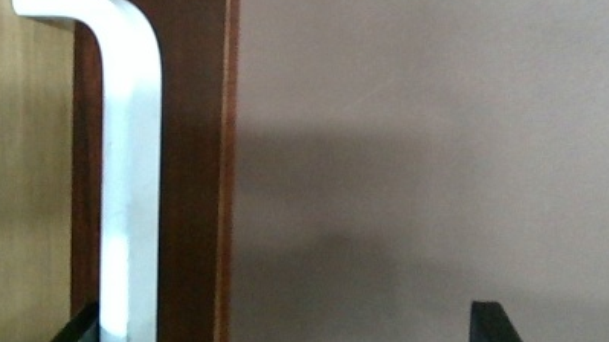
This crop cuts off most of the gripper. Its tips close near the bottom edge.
**How far are the tips of the gripper jaws from the handle at pixel (128, 225)? (in cm) Number only.**
6.2

